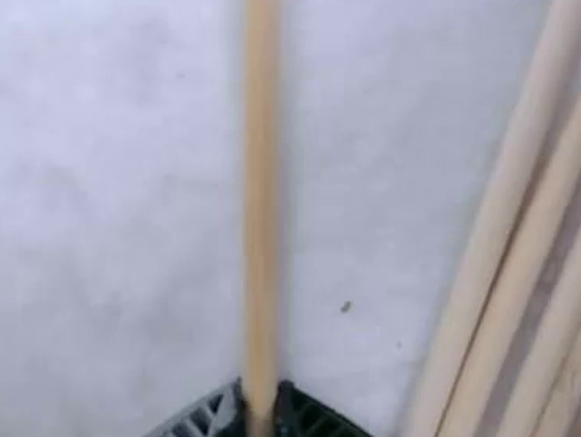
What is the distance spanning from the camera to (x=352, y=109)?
0.116 m

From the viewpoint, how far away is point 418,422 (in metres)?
0.122

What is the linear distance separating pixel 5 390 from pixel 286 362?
0.055 metres

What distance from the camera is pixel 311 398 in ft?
0.407

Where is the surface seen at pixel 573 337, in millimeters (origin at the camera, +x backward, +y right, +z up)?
(-118, 48, -20)

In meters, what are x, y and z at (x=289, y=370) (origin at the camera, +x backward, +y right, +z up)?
(-0.125, 0.000, -0.027)

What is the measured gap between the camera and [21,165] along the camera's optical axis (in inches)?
4.88

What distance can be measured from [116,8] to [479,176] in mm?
64

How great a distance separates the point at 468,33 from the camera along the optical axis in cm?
11.1

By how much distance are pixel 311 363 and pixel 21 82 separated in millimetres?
68

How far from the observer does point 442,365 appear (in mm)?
121

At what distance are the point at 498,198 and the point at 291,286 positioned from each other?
0.038 meters

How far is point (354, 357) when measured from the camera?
12.3 centimetres

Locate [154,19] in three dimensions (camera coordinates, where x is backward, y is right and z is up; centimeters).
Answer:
(-11.6, -2.2, 3.1)

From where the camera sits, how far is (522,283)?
0.116 m

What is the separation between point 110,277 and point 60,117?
0.093 feet

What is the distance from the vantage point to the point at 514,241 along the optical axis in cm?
11.7

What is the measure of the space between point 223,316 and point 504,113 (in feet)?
0.191
